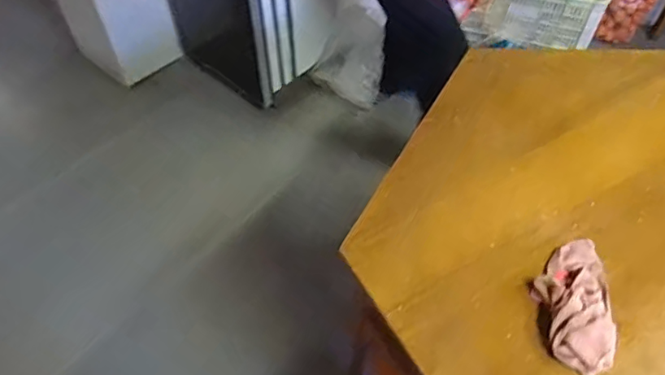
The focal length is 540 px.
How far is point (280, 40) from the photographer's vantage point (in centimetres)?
207.7

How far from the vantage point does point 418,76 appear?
209.0 cm

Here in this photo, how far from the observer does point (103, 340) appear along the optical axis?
65.90 inches

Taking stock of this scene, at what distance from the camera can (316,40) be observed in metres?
2.28

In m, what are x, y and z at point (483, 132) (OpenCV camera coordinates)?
(0.307, -0.111, 1.073)

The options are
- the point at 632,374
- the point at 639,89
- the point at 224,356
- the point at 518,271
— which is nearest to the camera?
the point at 632,374

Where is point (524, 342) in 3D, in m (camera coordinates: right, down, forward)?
(0.289, 0.231, 0.799)

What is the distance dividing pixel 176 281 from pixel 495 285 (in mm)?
1374

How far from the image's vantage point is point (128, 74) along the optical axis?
246.3 centimetres

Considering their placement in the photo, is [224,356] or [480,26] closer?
[224,356]

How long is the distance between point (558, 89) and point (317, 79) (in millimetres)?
1229

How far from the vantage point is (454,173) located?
3.301 ft

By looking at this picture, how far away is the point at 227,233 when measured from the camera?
2114 mm

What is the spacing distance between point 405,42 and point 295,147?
63.1cm

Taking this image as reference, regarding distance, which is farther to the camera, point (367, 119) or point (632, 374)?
point (367, 119)

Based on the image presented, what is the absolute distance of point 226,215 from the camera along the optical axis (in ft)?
7.05

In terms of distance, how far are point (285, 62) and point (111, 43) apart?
76.6 cm

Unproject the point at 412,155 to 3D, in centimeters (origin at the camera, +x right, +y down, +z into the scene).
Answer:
(15.5, -6.1, 102.9)

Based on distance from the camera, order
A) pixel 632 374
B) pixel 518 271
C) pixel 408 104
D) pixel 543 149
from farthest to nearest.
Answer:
pixel 408 104 → pixel 543 149 → pixel 518 271 → pixel 632 374

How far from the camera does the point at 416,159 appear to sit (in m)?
1.02

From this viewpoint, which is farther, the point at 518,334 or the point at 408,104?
the point at 408,104

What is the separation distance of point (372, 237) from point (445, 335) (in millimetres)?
201

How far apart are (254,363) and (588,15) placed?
1.99 metres
